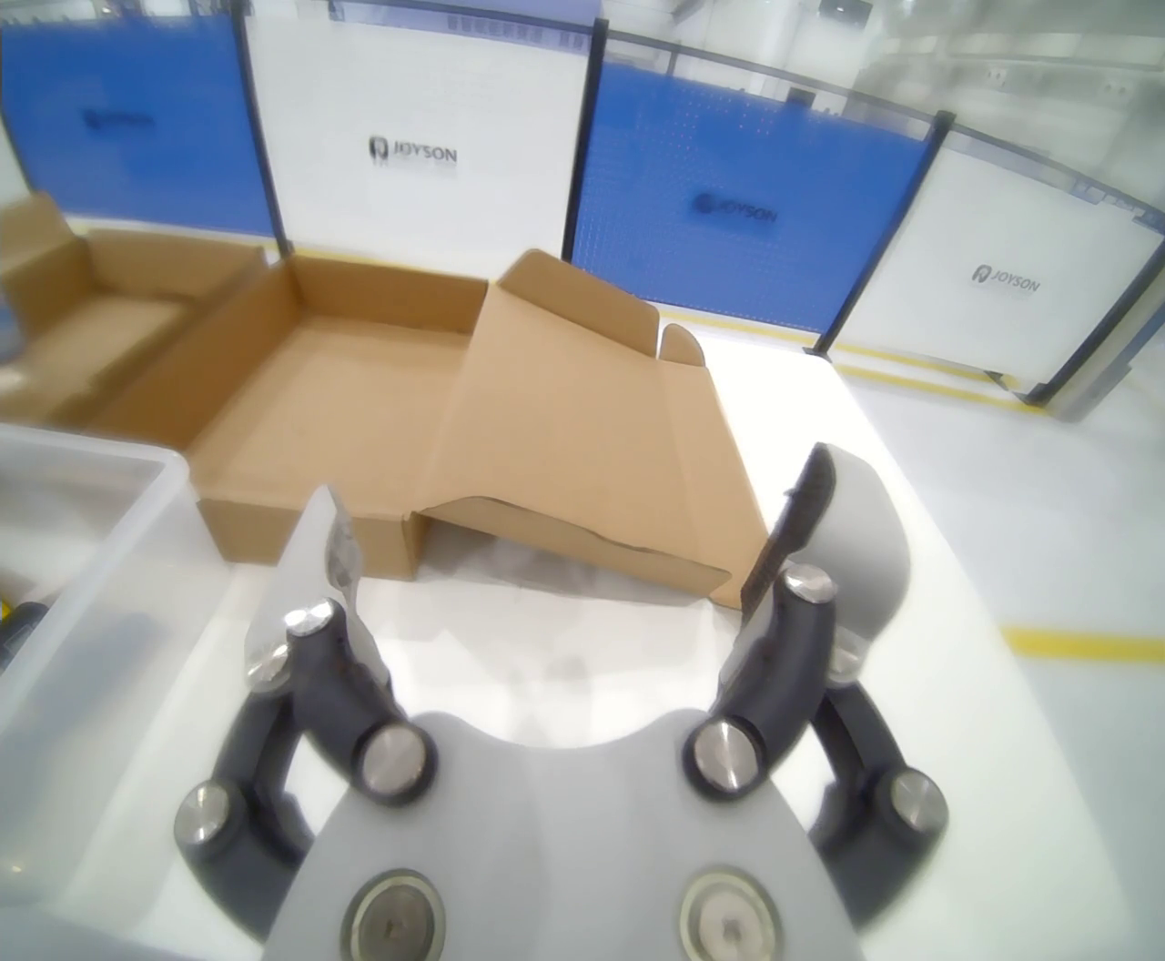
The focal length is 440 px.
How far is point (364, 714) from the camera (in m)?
0.065
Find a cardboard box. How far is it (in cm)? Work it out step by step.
Pixel: (523, 409)
Endpoints: (130, 386), (731, 436)
Apparent size = sqrt((731 - 130)^2 + (436 - 386)^2) = 603 px
Physical size ≈ 49.2 cm
Depth = focal length * physical size / apparent size = 440 * 49.2 / 603 = 35.9 cm
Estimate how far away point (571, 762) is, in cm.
6.0
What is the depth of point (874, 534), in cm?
7.6
